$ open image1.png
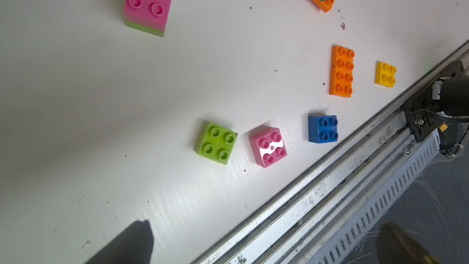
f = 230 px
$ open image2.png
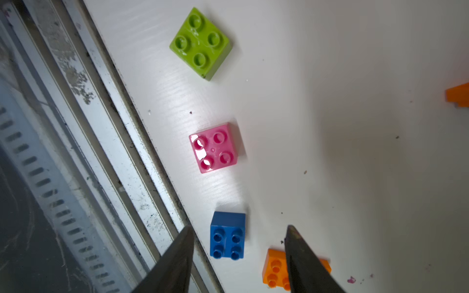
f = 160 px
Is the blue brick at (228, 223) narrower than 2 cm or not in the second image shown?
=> No
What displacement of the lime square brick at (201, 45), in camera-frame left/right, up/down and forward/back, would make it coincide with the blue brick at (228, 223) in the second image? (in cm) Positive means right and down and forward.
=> [1.9, 13.7, 3.0]
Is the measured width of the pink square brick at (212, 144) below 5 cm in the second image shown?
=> Yes
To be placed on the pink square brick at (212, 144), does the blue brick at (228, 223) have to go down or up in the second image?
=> up
